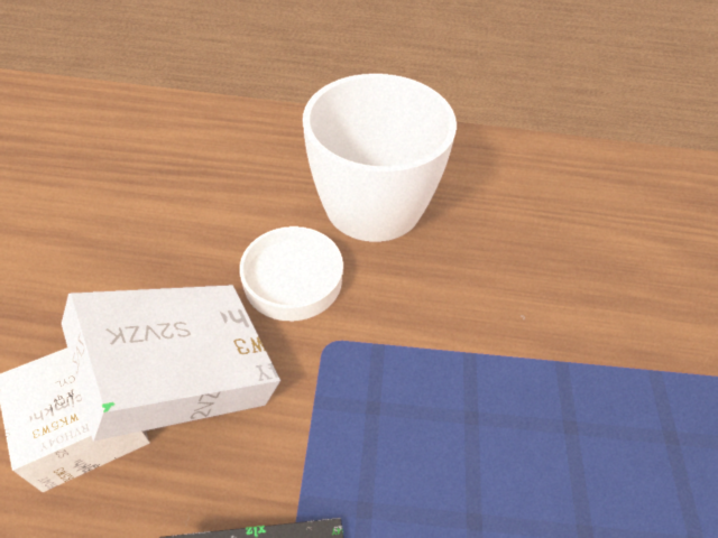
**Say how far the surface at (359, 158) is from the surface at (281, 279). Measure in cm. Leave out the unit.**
10.1

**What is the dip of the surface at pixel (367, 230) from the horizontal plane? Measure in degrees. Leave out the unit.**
76

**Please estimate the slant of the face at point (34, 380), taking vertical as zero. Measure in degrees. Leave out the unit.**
90

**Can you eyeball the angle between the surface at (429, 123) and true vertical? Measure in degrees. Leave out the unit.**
6

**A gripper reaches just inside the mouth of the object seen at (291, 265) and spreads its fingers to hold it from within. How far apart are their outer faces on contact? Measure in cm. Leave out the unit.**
5.3

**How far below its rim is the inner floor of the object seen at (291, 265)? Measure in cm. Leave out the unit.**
1.0

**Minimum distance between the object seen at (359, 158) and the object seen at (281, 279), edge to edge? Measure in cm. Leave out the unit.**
1.3

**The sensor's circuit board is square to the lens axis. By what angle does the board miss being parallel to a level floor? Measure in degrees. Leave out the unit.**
38

